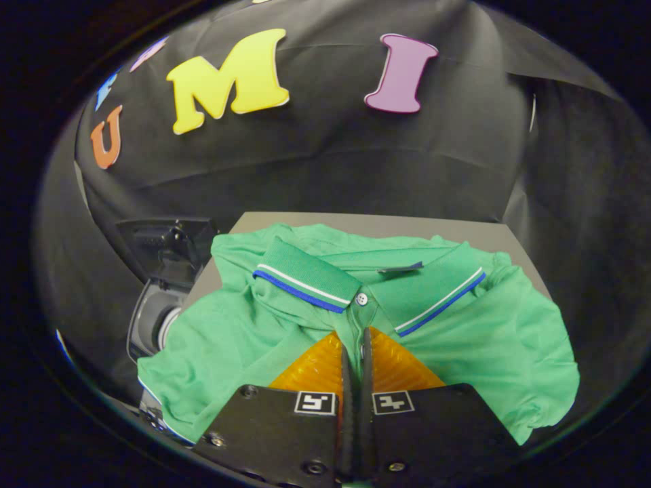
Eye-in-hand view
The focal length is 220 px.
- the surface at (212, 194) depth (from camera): 629 mm
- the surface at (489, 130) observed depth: 329 mm
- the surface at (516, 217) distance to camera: 396 mm
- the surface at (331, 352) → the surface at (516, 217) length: 581 mm
